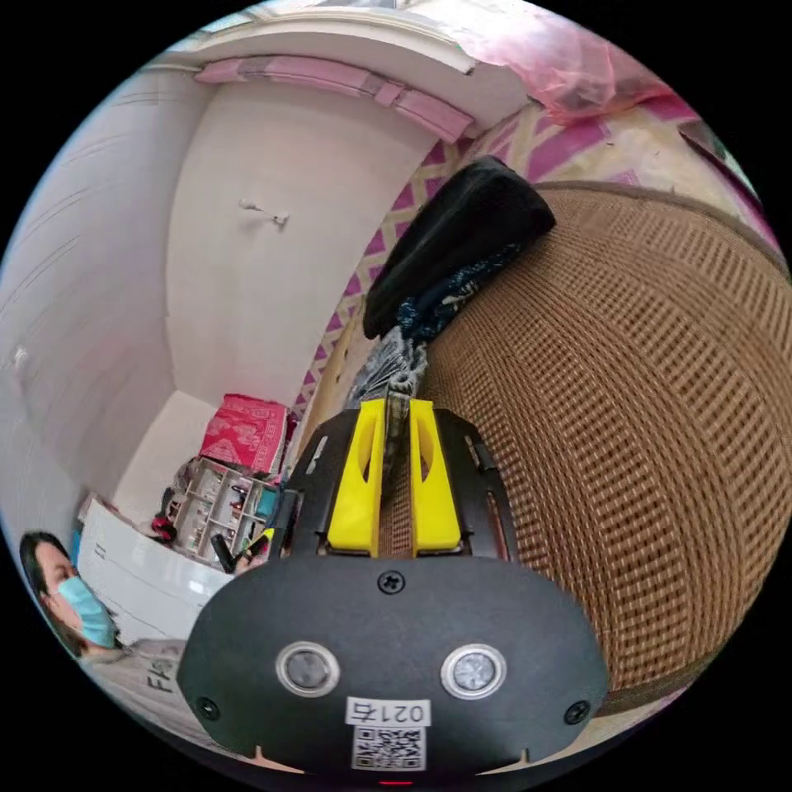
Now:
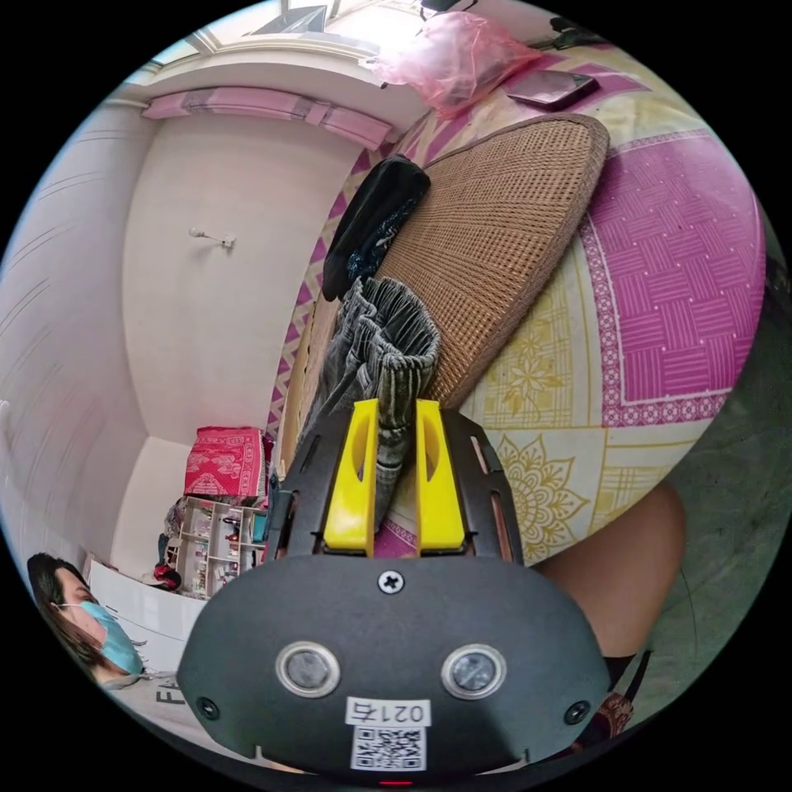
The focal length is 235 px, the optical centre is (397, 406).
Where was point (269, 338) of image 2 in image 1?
[310, 322]
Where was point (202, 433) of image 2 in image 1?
[229, 399]
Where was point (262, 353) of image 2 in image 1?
[301, 336]
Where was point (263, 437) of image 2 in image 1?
[288, 416]
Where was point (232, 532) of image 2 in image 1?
[237, 500]
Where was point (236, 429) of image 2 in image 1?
[263, 402]
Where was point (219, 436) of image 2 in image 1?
[245, 406]
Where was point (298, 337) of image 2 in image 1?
[340, 327]
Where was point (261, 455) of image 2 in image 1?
[282, 434]
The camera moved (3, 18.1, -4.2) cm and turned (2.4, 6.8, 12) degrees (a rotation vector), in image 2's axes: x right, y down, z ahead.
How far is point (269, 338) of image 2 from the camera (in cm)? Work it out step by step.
Same point in image 1: (310, 322)
Lens distortion: too large to triangulate
Estimated depth ~ 230.4 cm
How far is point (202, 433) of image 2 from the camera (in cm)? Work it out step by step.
Same point in image 1: (229, 399)
Lens distortion: too large to triangulate
Estimated depth ~ 281.3 cm
